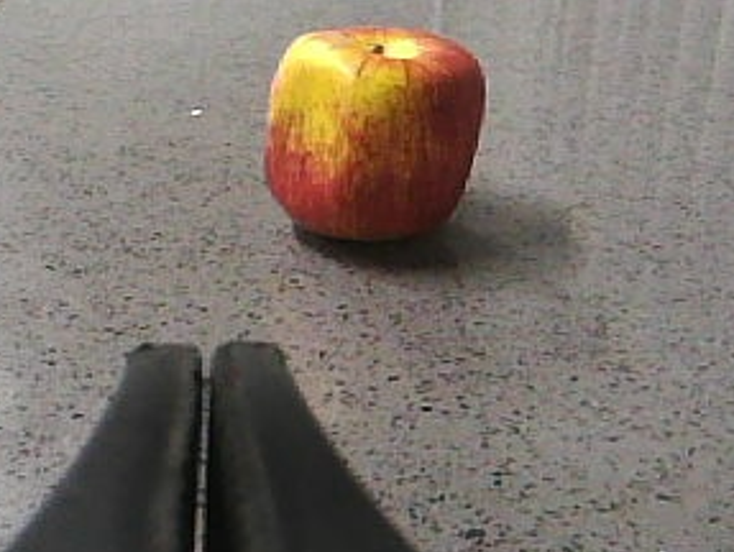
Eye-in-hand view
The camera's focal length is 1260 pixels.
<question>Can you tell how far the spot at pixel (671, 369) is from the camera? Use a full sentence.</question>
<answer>Along the camera's viewing axis, the spot at pixel (671, 369) is 37 cm out.</answer>
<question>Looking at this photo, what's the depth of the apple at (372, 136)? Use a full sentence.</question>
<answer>From where the picture was taken, the apple at (372, 136) is about 39 cm away.</answer>
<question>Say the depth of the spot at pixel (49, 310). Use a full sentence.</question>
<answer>The range from the camera to the spot at pixel (49, 310) is 37 cm.</answer>
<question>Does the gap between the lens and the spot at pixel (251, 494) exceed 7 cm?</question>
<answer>Yes.</answer>
